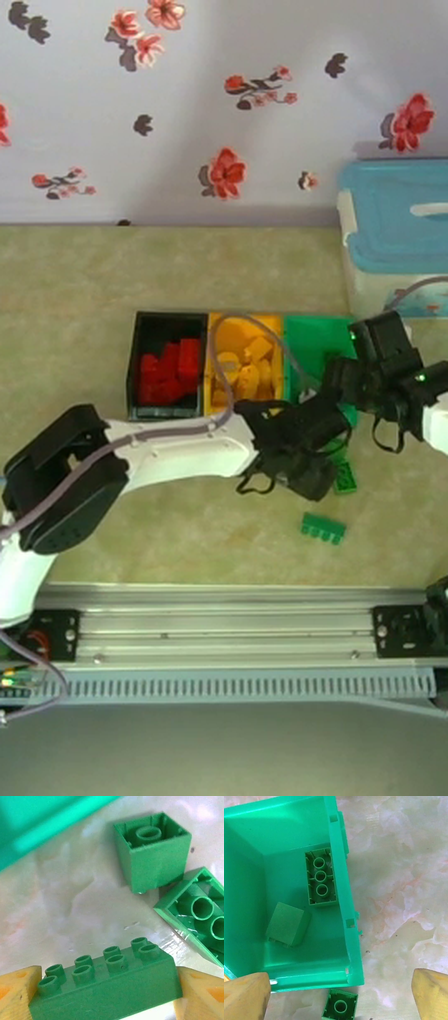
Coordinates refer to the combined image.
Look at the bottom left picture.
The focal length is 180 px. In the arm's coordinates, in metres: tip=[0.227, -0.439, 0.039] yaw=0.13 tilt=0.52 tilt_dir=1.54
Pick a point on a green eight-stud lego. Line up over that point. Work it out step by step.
Green eight-stud lego: pixel (105, 975)
Spot straight below the gripper: (107, 965)
Offset right in the image: about -0.003 m
Offset up in the image: about 0.002 m
Image right, in the arm's axes = (cos(yaw), sin(yaw)) = (cos(0.13), sin(0.13)) = (0.992, 0.130)
Image up, in the arm's axes = (-sin(yaw), cos(yaw)) = (-0.130, 0.992)
Move = offset right * image right + offset up * image up = -0.003 * (0.992, 0.130) + 0.002 * (-0.130, 0.992) = (-0.003, 0.002) m
New position = tip + move = (0.227, -0.439) + (-0.003, 0.002) = (0.224, -0.437) m
Length of the move = sqrt((-0.003)^2 + 0.002^2) = 0.004 m
Lined up already (within 0.02 m)? 0.004 < 0.02, so yes
